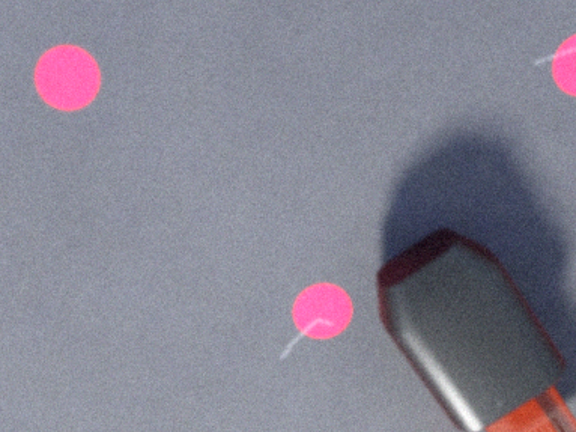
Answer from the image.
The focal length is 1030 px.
Input: Please report the distance between the lens and pixel <59, 130>.
1. 3 in 2. 10 in 3. 6 in
Output: 3
Input: Estimate how far from the lens pixel <435, 139> is.
1. 6 in 2. 12 in
Output: 1
Input: Checking: how far is the plug at <482, 352> from my camera right now?
1. 12 in 2. 6 in
Output: 2
Input: If I'm looking through this camera, how far away is pixel <405, 292>?
1. 6 in 2. 3 in 3. 12 in 4. 1 in
Output: 1
